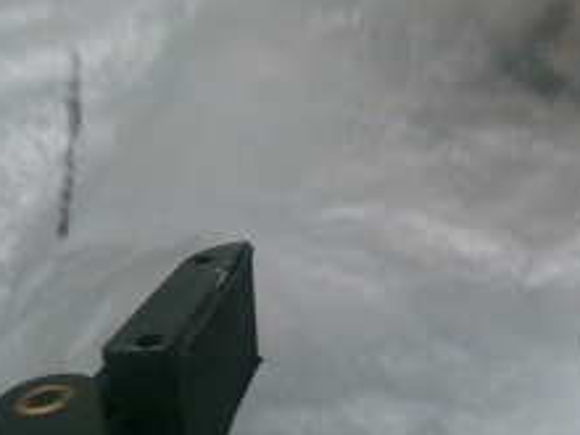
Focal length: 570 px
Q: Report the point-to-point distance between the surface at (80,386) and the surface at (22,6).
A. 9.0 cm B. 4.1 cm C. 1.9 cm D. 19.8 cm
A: D
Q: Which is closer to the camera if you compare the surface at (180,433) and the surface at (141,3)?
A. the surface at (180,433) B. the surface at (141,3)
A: A
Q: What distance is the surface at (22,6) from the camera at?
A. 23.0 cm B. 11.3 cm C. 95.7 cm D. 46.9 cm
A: A
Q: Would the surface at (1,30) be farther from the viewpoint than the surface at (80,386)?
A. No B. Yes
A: B
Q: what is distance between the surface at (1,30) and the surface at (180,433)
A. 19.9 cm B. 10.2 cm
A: A
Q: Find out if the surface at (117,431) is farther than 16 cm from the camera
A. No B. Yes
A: A
